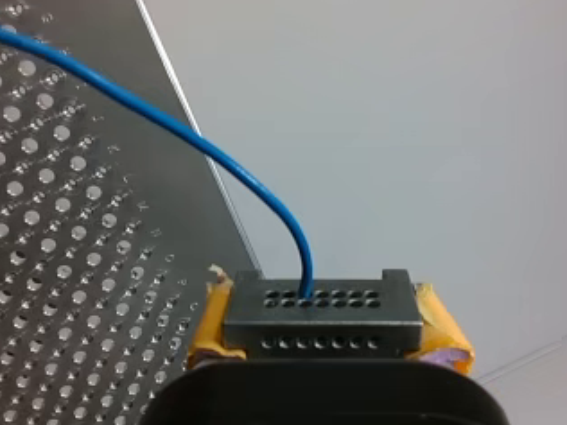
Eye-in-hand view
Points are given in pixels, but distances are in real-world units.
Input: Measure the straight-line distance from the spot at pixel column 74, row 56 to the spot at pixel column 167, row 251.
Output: 13.1 cm
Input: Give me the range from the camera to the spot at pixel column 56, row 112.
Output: 32.9 cm
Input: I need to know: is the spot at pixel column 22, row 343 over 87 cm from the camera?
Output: No
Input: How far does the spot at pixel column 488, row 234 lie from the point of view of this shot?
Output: 118.2 cm
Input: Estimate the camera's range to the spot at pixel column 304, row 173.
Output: 96.2 cm
